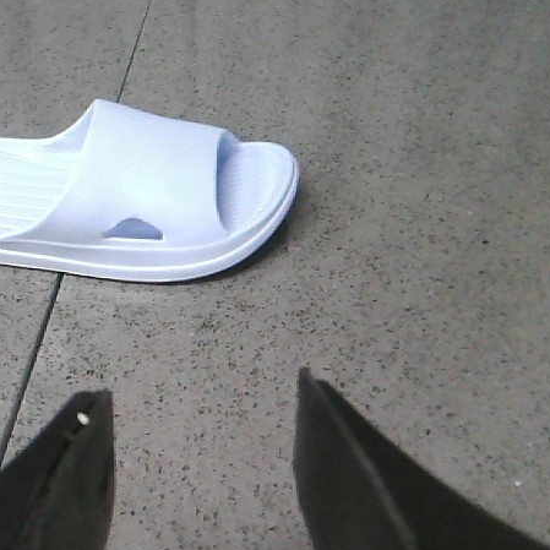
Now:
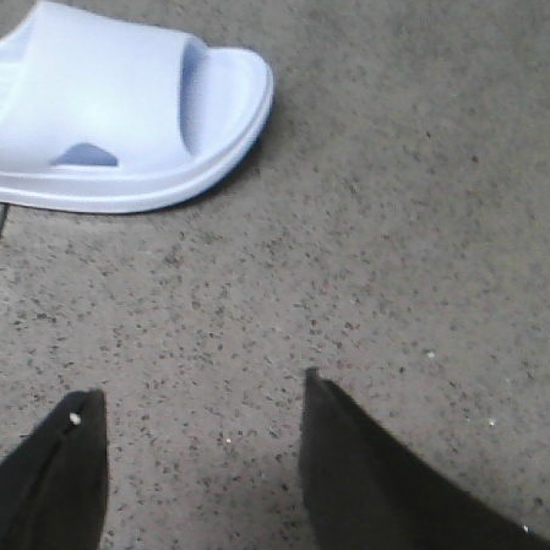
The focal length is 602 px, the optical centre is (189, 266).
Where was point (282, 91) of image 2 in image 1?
[305, 180]
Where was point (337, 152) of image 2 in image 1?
[358, 233]
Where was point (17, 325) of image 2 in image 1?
[68, 379]
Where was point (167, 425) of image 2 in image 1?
[206, 476]
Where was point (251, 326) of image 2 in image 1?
[284, 386]
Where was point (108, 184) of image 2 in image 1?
[152, 255]
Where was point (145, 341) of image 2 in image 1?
[185, 397]
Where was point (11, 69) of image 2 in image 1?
[69, 157]
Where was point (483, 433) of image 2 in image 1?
[509, 493]
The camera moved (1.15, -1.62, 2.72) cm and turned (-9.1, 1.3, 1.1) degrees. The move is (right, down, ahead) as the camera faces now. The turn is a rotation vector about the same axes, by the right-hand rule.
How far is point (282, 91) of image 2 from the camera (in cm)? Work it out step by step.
Same point in image 1: (305, 180)
Lens distortion: small
Without the rotation = (305, 180) rotated by (9.1, -1.3, -1.1) degrees = (292, 78)
Parallax in y = 78 − 91 = -13 px
Pixels from centre = 78 − 266 = -188 px
Depth = (focal length × move down − pixels from centre × move ahead) ÷ parallax = (602 × (-1.62) − (-188) × 2.72) ÷ (-13) = (-975.24 − (-511.36)) ÷ (-13) = -463.88 ÷ (-13) = 35.7 cm
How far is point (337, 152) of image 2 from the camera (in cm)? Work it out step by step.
Same point in image 1: (358, 233)
Lens distortion: small
Without the rotation = (358, 233) rotated by (9.1, -1.3, -1.1) degrees = (345, 133)
Parallax in y = 133 − 152 = -19 px
Pixels from centre = 133 − 266 = -133 px
Depth = (focal length × move down − pixels from centre × move ahead) ÷ parallax = (602 × (-1.62) − (-133) × 2.72) ÷ (-19) = (-975.24 − (-361.76)) ÷ (-19) = -613.48 ÷ (-19) = 32.3 cm
